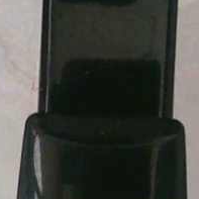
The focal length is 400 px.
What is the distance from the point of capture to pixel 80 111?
0.215 ft

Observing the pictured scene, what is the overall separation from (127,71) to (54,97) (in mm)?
13

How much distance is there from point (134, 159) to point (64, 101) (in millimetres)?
15

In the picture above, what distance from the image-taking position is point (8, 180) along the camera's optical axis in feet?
0.912

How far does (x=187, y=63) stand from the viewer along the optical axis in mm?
334

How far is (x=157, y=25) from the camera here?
0.218 feet

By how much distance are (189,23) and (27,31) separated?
0.141 meters

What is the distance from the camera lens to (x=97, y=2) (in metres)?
0.066

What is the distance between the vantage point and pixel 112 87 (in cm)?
6.6

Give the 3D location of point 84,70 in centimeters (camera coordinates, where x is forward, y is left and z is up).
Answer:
(6.6, 0.3, 0.5)

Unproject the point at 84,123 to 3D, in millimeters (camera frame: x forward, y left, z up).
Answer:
(64, 2, -4)

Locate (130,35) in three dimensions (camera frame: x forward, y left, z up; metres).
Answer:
(0.066, -0.005, 0.011)

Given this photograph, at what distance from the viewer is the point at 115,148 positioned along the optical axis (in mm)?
59

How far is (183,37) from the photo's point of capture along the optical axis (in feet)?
1.128

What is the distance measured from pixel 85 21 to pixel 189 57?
28.2 cm

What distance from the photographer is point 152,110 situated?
0.066 m
